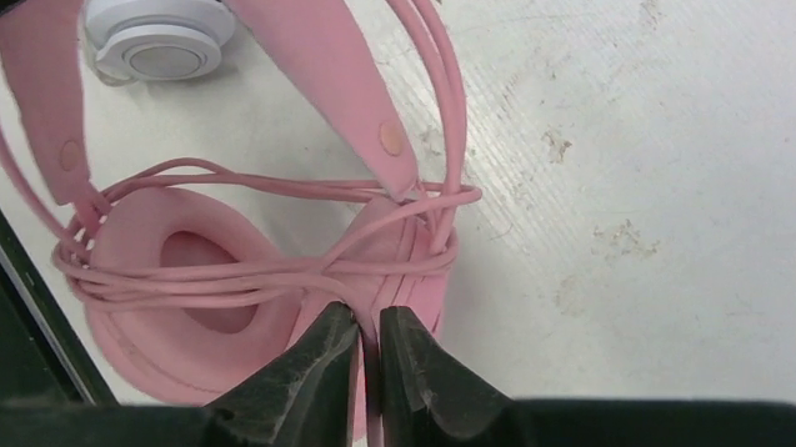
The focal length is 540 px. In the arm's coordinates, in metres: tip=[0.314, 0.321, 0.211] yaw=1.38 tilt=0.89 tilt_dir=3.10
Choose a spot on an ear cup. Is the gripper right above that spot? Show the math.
Ear cup: at (130, 345)
Going straight down, the gripper lands at: (431, 276)
Gap right in the image ≈ -0.107 m
Gap up in the image ≈ -0.022 m
Image right, in the arm's axes = (cos(yaw), sin(yaw)) = (cos(1.38), sin(1.38)) = (0.190, 0.982)
Image up, in the arm's axes = (-sin(yaw), cos(yaw)) = (-0.982, 0.190)
Move = gap right × image right + gap up × image up = -0.107 × (0.190, 0.982) + (-0.022) × (-0.982, 0.190) = (0.001, -0.109) m
Goal = tip + move = (0.314, 0.321) + (0.001, -0.109) = (0.315, 0.212) m
Length of the move = √(0.001² + (-0.109)²) = 0.109 m
Lined up (within 0.02 m)? 0.109 ≥ 0.02, so no
